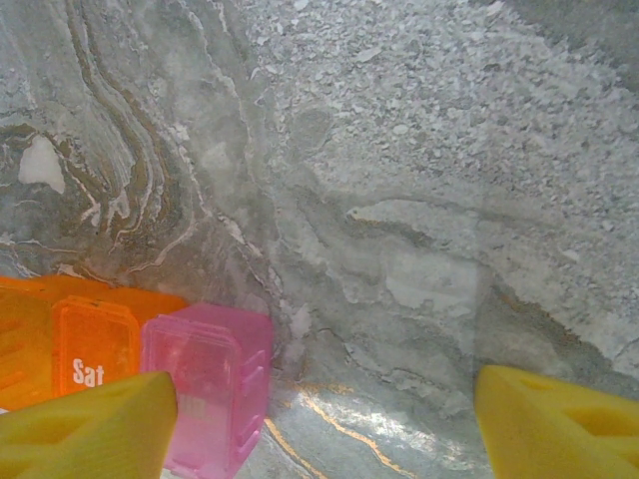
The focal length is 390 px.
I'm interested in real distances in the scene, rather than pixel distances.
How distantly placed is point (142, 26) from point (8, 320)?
0.309ft

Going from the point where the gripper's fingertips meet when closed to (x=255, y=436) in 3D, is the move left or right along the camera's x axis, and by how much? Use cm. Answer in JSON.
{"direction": "left", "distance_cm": 1.9}

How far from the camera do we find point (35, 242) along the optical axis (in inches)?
5.37

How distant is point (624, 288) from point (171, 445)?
0.11 m

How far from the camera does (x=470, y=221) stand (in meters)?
0.09

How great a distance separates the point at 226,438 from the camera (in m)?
0.09

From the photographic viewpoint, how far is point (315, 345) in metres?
0.11

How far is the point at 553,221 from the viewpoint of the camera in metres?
0.09

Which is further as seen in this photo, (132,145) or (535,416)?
(132,145)

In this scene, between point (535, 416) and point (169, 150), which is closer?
point (535, 416)

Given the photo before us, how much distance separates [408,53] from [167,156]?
74 millimetres

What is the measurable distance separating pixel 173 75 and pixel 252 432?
0.338ft

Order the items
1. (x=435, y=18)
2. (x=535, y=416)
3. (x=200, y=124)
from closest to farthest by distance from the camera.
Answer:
(x=535, y=416), (x=435, y=18), (x=200, y=124)

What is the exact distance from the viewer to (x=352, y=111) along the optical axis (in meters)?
0.10

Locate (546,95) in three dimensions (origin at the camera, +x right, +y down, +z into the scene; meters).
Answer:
(0.050, -0.032, 0.086)

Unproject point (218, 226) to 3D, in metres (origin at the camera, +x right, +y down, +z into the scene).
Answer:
(-0.030, -0.004, 0.114)

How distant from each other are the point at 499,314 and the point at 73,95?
0.14 m

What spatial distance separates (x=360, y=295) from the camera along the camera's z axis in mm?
102

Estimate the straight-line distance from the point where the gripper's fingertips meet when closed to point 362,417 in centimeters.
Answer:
2.0

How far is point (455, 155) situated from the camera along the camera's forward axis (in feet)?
0.30

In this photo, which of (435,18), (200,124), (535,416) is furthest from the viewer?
(200,124)

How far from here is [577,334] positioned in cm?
8.8

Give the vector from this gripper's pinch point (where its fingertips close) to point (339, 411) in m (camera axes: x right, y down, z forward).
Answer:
(0.004, 0.012, 0.014)

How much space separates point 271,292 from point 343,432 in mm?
44

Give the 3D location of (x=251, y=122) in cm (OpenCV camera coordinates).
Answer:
(-1.9, -3.3, 10.8)

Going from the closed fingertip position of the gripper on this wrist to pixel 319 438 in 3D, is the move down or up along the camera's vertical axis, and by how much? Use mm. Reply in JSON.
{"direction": "down", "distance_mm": 21}

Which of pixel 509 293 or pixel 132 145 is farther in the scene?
pixel 132 145
